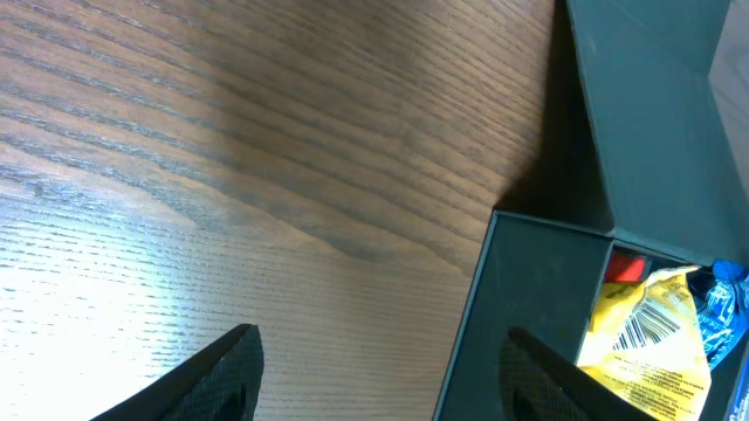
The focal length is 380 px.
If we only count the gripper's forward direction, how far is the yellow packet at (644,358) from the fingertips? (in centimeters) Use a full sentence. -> The forward offset of the yellow packet at (644,358) from the gripper's fingertips along the tool axis is 8.2 centimeters.
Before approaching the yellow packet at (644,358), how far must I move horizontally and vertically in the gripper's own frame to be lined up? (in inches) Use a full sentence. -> The sideways and vertical offset from the gripper's axis to the yellow packet at (644,358) is 5.9 inches right and 3.7 inches down.
